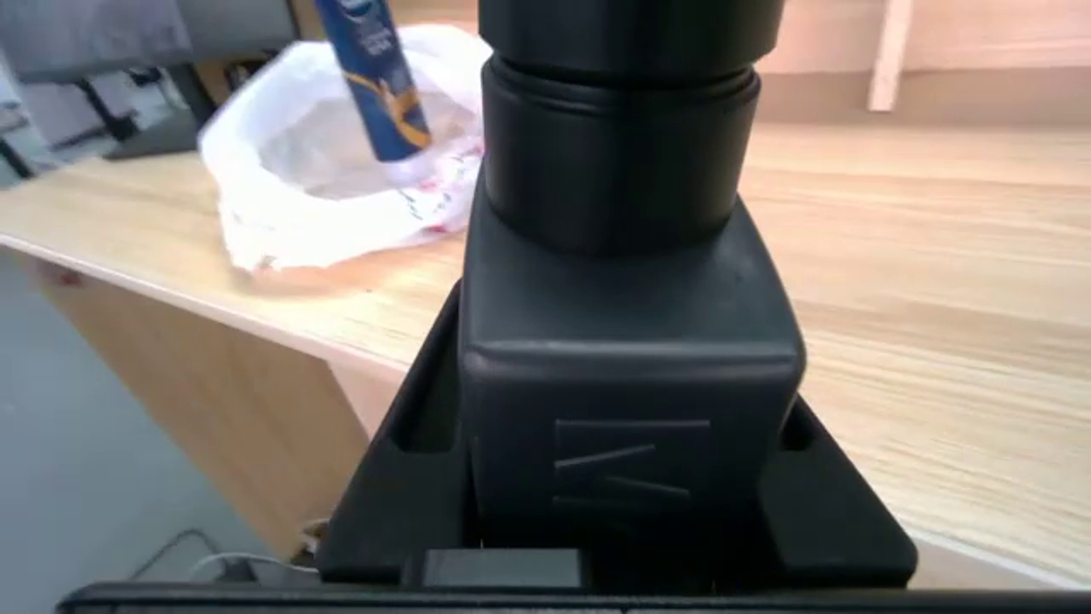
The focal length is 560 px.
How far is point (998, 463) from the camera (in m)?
0.22
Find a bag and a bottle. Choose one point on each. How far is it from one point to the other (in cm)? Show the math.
Bag: at (316, 210), depth ~ 45.2 cm
Bottle: at (384, 127), depth ~ 49.7 cm
Offset across the image ~ 9.3 cm
Depth offset = 49.7 - 45.2 = 4.5 cm
Distance = sqrt(offset across the image**2 + depth offset**2) = sqrt(9.3**2 + 4.5**2) = 10.3 cm
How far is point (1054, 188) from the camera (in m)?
0.34
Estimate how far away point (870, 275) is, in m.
0.32
